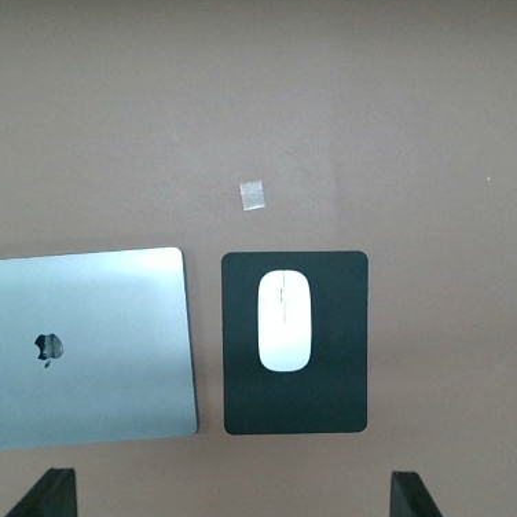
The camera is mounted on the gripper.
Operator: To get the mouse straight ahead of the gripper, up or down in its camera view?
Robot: Up.
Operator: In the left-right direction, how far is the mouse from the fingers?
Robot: 27 mm to the right.
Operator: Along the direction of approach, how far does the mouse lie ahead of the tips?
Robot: 437 mm.
